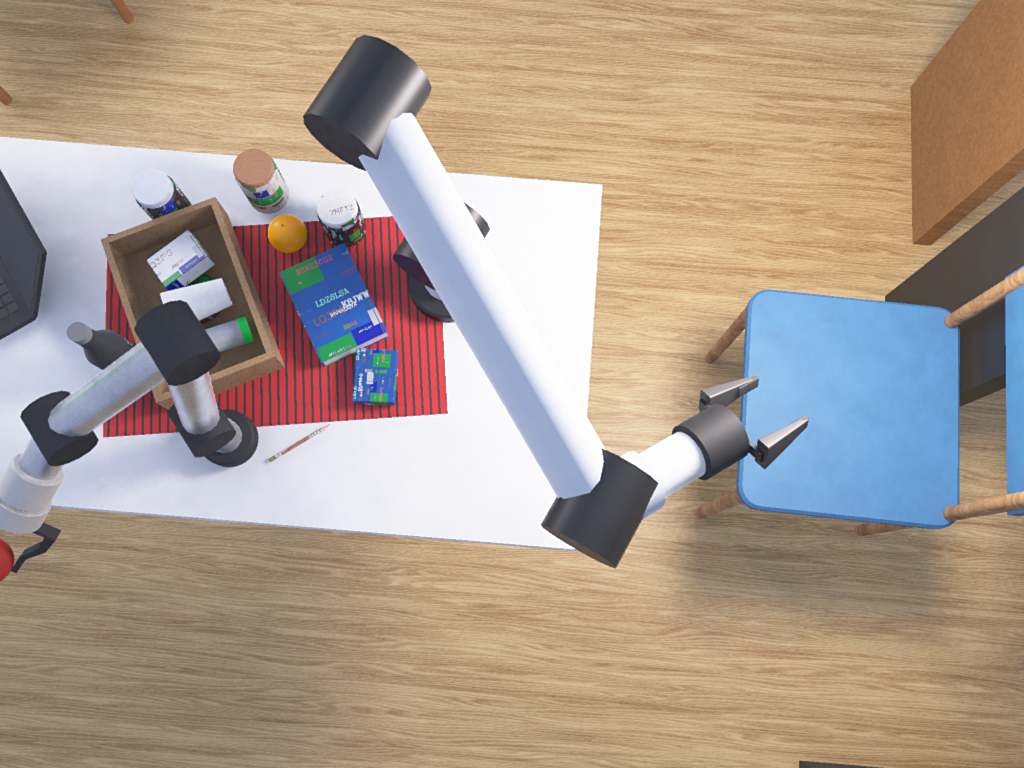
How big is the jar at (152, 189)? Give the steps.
True size ~ 7.7 cm
Opposite edges: (141, 174), (171, 212)
Size in pixels = sqrt((171 - 141)**2 + (212 - 174)**2) = 48 px
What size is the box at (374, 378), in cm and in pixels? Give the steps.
True size ~ 9.3 cm
Opposite edges: (373, 404), (377, 349)
Size in pixels = sqrt((377 - 373)**2 + (404 - 349)**2) = 55 px
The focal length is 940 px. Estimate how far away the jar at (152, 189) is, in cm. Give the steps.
Depth = focal length * true size / size in pixels = 940 * 7.7 / 48 = 150.8 cm
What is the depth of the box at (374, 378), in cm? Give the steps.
Depth = focal length * true size / size in pixels = 940 * 9.3 / 55 = 158.9 cm
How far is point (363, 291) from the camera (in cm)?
160.0
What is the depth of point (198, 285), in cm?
154.2
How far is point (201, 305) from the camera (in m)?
1.532
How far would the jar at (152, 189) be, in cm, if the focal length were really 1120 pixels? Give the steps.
Depth = focal length * true size / size in pixels = 1120 * 7.7 / 48 = 179.7 cm
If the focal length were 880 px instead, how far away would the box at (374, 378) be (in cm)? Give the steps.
Depth = focal length * true size / size in pixels = 880 * 9.3 / 55 = 148.8 cm
